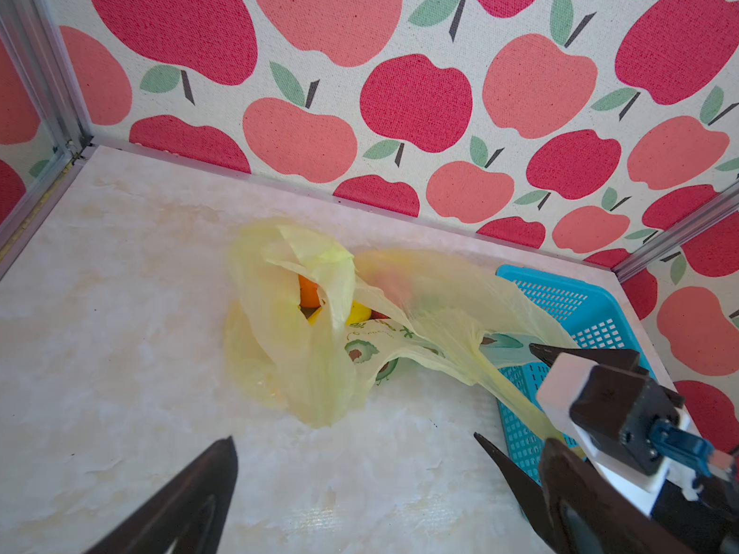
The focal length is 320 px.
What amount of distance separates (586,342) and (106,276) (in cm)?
74.2

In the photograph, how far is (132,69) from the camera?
17.95 inches

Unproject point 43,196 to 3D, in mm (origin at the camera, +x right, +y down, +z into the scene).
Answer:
(-462, -107, 475)

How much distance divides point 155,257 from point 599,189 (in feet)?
2.650

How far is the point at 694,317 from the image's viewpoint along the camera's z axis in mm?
674

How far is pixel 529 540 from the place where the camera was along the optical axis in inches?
15.47

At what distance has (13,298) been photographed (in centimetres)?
35.9

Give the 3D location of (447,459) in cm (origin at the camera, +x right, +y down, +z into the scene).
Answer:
(10.2, 22.3, 41.2)

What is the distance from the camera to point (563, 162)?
589mm

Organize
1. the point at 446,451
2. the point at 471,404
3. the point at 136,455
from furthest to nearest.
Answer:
the point at 471,404 > the point at 446,451 > the point at 136,455

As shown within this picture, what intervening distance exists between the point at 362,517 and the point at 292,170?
50.7 cm

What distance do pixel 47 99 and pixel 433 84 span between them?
0.545m

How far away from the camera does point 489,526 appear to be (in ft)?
1.268

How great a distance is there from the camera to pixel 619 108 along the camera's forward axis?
51.2 cm

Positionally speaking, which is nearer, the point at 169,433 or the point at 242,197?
the point at 169,433

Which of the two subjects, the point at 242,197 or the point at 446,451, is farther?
the point at 242,197

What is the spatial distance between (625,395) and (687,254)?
85.5 cm

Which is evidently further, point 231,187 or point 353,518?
point 231,187

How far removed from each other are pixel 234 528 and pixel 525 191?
0.681 m

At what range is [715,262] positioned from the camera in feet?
2.136

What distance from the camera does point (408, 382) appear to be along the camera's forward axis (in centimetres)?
45.2

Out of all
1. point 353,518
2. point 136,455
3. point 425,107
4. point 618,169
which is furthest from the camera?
point 618,169

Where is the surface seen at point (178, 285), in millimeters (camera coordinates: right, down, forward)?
(-244, 10, 422)
